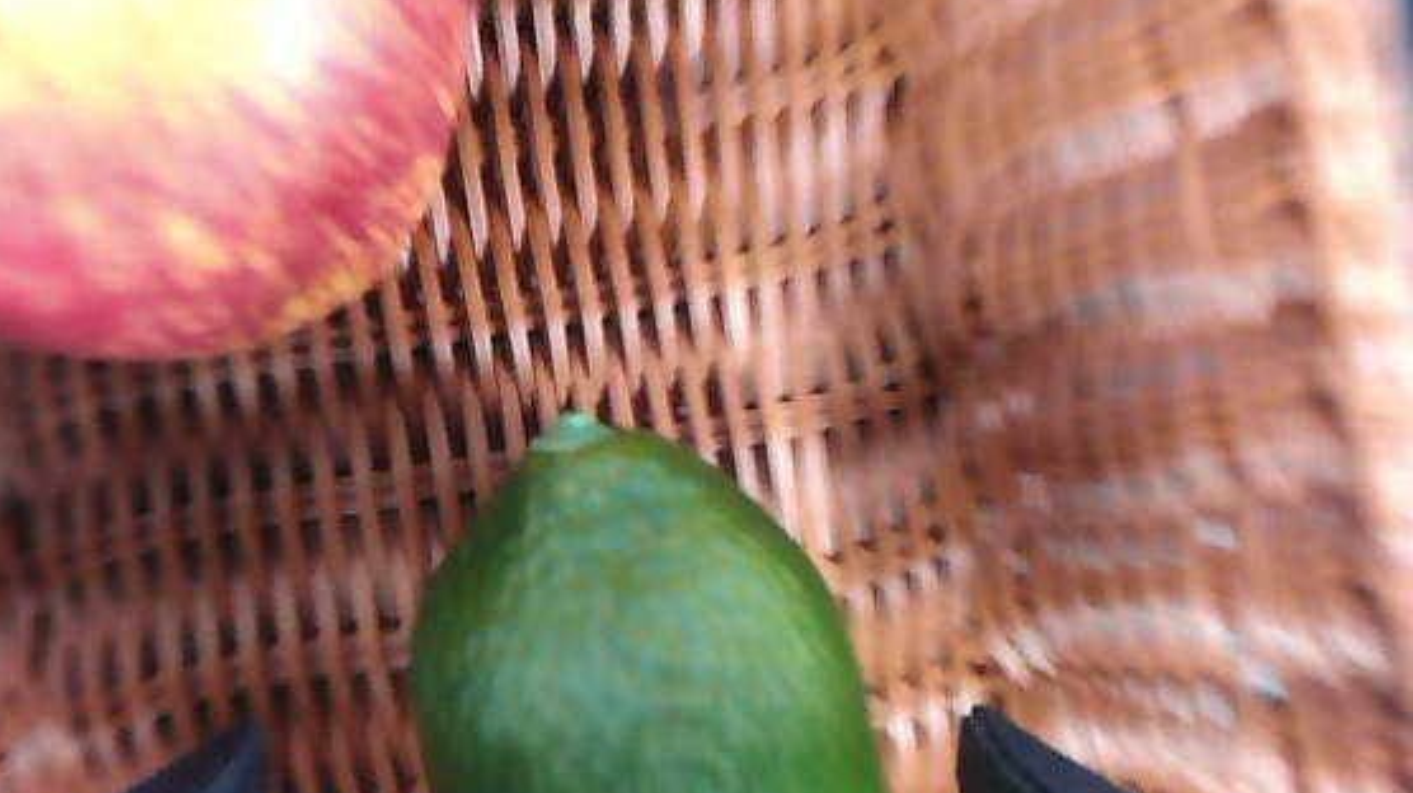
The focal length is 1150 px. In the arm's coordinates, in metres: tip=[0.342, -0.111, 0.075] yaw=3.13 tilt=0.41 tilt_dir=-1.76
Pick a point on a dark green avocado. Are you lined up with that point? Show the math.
Dark green avocado: at (664, 773)
Spot straight below the gripper: (628, 746)
Gap right in the picture: about 0.003 m
Gap up in the picture: about -0.001 m
Picture right, in the arm's axes = (cos(yaw), sin(yaw)) = (cos(3.13), sin(3.13)) = (-1.000, 0.012)
Picture up, in the arm's axes = (-sin(yaw), cos(yaw)) = (-0.012, -1.000)
Move = gap right * picture right + gap up * picture up = 0.003 * (-1.000, 0.012) + (-0.001) * (-0.012, -1.000) = (-0.003, 0.001) m
Target = tip + move = (0.342, -0.111) + (-0.003, 0.001) = (0.339, -0.110) m
Distance to move = sqrt((-0.003)^2 + 0.001^2) = 0.003 m
Lined up (within 0.02 m)? 0.003 < 0.02, so yes
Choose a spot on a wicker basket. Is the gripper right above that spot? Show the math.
Wicker basket: at (855, 291)
Spot straight below the gripper: (628, 746)
Gap right in the picture: about 0.036 m
Gap up in the picture: about 0.057 m
Picture right, in the arm's axes = (cos(yaw), sin(yaw)) = (cos(3.13), sin(3.13)) = (-1.000, 0.012)
Picture up, in the arm's axes = (-sin(yaw), cos(yaw)) = (-0.012, -1.000)
Move = gap right * picture right + gap up * picture up = 0.036 * (-1.000, 0.012) + 0.057 * (-0.012, -1.000) = (-0.037, -0.057) m
Target = tip + move = (0.342, -0.111) + (-0.037, -0.057) = (0.305, -0.168) m
Distance to move = sqrt((-0.037)^2 + (-0.057)^2) = 0.068 m
Lined up (within 0.02 m)? 0.068 >= 0.02, so no
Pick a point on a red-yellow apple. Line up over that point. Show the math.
Red-yellow apple: at (118, 87)
Spot straight below the gripper: (628, 746)
Gap right in the picture: about -0.045 m
Gap up in the picture: about 0.060 m
Picture right, in the arm's axes = (cos(yaw), sin(yaw)) = (cos(3.13), sin(3.13)) = (-1.000, 0.012)
Picture up, in the arm's axes = (-sin(yaw), cos(yaw)) = (-0.012, -1.000)
Move = gap right * picture right + gap up * picture up = -0.045 * (-1.000, 0.012) + 0.060 * (-0.012, -1.000) = (0.044, -0.061) m
Target = tip + move = (0.342, -0.111) + (0.044, -0.061) = (0.386, -0.172) m
Distance to move = sqrt(0.044^2 + (-0.061)^2) = 0.075 m
Lined up to begin with (within 0.02 m)? 0.075 >= 0.02, so no
